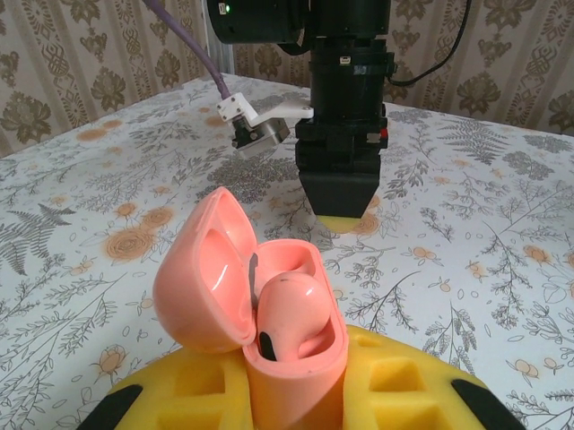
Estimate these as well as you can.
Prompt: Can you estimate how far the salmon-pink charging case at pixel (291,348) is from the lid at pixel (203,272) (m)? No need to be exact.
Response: Just about 0.02m.

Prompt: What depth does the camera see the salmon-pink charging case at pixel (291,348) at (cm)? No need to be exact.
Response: Around 7cm.

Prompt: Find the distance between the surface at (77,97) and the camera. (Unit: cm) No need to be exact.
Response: It's about 55cm away.

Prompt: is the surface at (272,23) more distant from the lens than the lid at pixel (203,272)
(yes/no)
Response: yes

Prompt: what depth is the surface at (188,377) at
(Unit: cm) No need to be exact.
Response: 7cm, roughly.

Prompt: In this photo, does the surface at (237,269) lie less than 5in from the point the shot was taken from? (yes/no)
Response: yes

